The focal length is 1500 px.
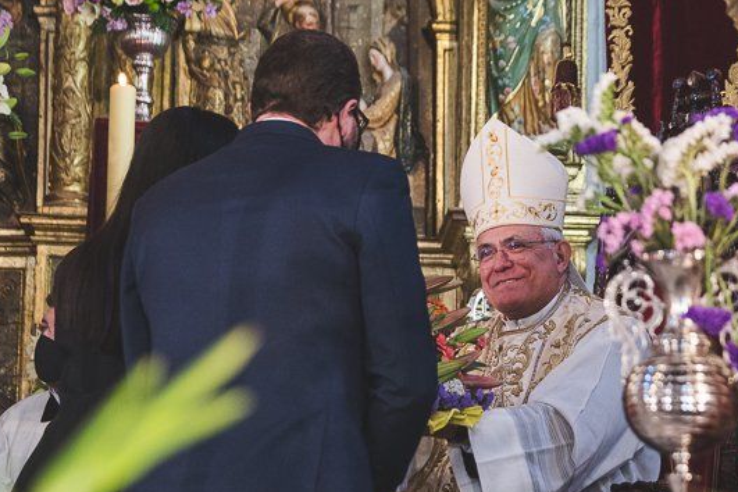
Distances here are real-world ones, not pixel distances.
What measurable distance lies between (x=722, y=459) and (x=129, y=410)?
4415mm

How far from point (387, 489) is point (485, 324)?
1.52 m

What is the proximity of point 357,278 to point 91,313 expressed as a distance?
0.69 m

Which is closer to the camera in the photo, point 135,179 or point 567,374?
point 135,179

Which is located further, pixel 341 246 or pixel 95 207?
pixel 95 207

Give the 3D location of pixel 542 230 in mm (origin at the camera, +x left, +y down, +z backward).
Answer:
(-493, -46, -4255)

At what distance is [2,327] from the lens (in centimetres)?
728

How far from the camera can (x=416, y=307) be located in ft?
8.60

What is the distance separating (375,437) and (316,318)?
0.24m

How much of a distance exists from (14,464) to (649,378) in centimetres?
289

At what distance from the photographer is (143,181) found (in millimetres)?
3094

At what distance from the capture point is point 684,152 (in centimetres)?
293

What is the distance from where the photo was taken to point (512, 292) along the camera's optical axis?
4.23m

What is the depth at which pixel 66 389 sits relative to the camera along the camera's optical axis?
3.05m

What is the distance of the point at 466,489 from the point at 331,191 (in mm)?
1329

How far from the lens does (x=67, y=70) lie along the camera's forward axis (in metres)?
7.37

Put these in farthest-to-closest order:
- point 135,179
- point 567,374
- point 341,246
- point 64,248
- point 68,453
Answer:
point 64,248 → point 567,374 → point 135,179 → point 341,246 → point 68,453

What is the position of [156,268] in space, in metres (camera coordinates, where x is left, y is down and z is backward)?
(0.37, 0.04, -2.65)

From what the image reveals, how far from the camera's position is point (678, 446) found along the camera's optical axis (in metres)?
2.73

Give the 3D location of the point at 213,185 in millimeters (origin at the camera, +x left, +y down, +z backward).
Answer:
(275, -107, -2682)

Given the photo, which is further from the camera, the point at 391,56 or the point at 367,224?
the point at 391,56

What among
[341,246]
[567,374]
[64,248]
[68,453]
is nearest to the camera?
[68,453]

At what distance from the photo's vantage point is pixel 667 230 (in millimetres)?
2879
